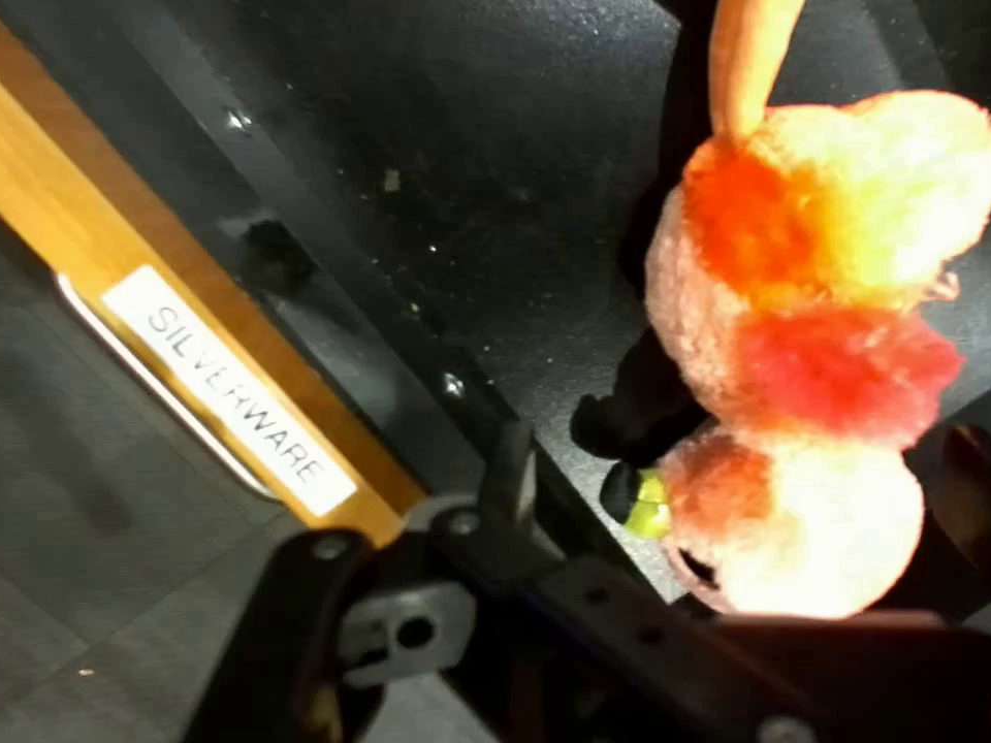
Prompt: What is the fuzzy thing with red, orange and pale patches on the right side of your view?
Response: A plush toy

Prompt: Please estimate the real-world length of the label at pixel <231, 387>, taking its longest visible dimension. Answer in centimetres.
Response: Roughly 7.1 centimeters

Prompt: How far is it from the thing at pixel <752, 63> over to the yellow-green beak at pixel <648, 504> (centimetres)?
Response: Roughly 14.0 centimeters

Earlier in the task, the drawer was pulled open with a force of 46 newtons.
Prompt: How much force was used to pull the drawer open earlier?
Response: 46 newtons

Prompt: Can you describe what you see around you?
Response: I'm looking down at a dark drawer with a wooden front that has a metal handle and a white label reading SILVERWARE. A brightly lit, fuzzy toy with red, orange and pale patches lies on the right. Dark parts of my gripper cover the bottom of the view, and a grey floor shows at the left.

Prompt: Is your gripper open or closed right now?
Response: I can't tell for sure, because only part of my gripper's dark linkage is clearly in view.

